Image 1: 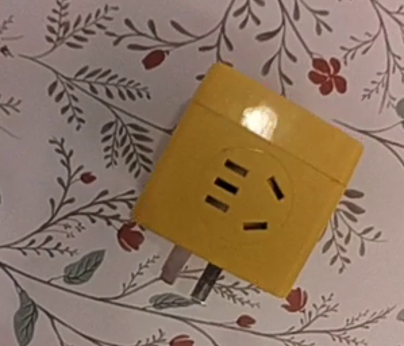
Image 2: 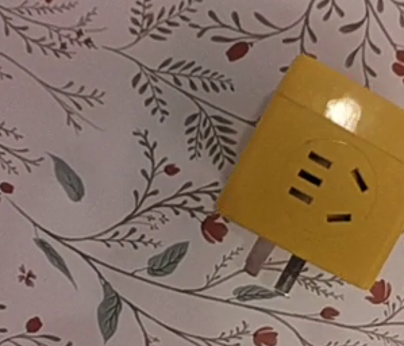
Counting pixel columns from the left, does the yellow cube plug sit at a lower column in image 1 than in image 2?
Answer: yes
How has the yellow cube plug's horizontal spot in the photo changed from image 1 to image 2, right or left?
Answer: right
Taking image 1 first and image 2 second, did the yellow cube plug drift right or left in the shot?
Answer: right
